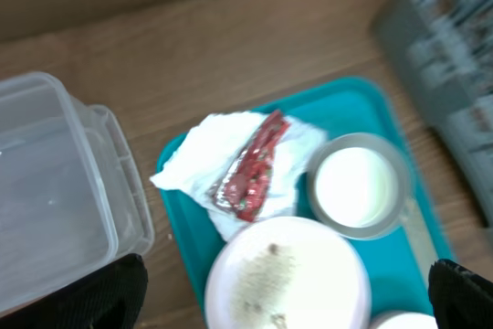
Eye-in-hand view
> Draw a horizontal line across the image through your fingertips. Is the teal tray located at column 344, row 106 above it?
Yes.
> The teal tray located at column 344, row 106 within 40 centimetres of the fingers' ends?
Yes.
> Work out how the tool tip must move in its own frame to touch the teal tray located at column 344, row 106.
Right 7.2 centimetres, down 3.2 centimetres, forward 32.1 centimetres.
